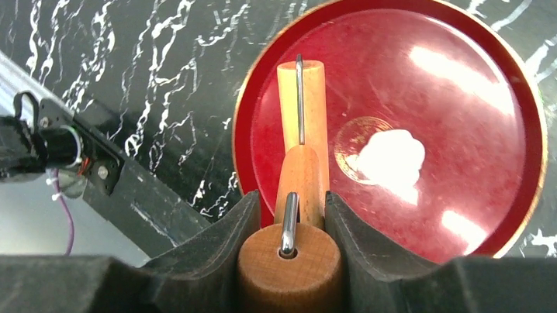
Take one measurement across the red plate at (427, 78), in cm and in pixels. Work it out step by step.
Actual size: about 29.4 cm
Opposite edges: (244, 89), (546, 153)
Size in the image = sqrt((546 - 244)^2 + (153 - 89)^2) = 309 px
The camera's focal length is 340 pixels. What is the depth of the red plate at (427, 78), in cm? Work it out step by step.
Distance = focal length * actual size / size in the image = 340 * 29.4 / 309 = 32.3 cm
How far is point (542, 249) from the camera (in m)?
0.303
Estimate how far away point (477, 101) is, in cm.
30.5
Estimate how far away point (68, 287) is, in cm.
3.2
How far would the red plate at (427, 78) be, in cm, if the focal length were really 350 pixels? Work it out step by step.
Distance = focal length * actual size / size in the image = 350 * 29.4 / 309 = 33.3 cm
